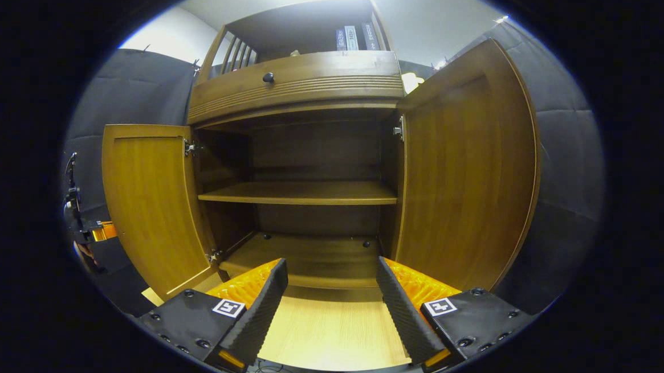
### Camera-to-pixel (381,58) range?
306mm

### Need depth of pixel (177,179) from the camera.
357mm

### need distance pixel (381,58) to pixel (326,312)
798mm

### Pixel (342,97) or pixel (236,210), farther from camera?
pixel (236,210)

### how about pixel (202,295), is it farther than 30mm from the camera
yes

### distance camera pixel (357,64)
315mm

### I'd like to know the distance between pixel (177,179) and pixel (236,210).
319mm

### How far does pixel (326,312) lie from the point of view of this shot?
444mm

